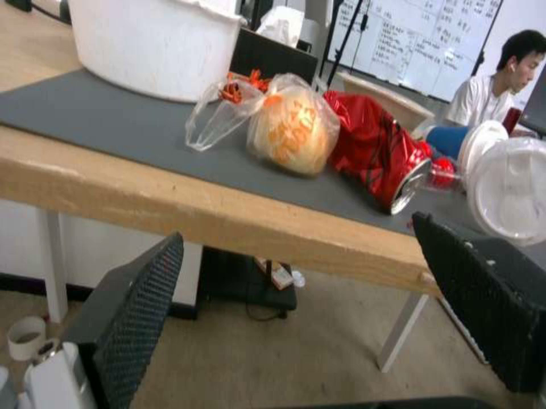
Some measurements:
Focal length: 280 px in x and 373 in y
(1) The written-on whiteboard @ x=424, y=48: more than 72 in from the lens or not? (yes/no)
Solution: Yes.
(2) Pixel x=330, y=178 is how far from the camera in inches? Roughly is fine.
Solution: 11
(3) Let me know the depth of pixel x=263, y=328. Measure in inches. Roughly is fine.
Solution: 44
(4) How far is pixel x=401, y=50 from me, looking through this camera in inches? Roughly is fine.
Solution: 97
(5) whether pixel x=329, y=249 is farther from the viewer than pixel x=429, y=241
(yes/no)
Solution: Yes.
